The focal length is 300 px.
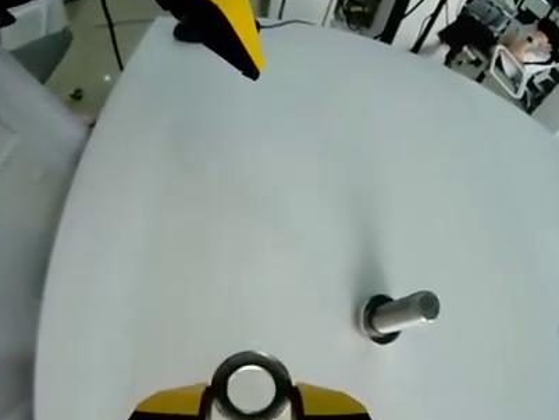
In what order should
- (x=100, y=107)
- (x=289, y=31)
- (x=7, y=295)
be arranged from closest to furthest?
(x=7, y=295)
(x=289, y=31)
(x=100, y=107)

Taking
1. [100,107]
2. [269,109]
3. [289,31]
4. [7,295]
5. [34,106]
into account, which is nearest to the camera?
[7,295]

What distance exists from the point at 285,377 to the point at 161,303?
0.346 feet

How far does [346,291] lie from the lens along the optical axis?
8.12 inches

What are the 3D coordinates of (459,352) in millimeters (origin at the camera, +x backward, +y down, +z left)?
(-198, 112, -161)

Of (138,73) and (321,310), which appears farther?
(138,73)

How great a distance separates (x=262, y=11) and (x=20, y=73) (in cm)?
224.2

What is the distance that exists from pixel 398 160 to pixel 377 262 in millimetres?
116

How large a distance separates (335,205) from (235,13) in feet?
0.553

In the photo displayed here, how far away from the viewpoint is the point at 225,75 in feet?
0.982

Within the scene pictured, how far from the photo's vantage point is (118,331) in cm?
16.4

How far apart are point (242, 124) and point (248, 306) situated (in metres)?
0.164

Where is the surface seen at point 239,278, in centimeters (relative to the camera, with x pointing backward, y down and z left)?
(-19.7, 4.7, 2.7)

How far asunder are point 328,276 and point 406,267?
0.234 feet

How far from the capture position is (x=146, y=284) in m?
0.183

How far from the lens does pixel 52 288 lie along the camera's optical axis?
0.167 metres

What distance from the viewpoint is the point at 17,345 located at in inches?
5.47

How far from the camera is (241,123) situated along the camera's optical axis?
10.45 inches

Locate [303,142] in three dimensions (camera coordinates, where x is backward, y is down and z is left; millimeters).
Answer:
(-266, -62, -23)

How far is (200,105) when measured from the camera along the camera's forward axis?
271 millimetres

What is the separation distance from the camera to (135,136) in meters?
0.242

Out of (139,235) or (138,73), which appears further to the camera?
(138,73)

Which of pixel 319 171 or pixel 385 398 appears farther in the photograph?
pixel 319 171
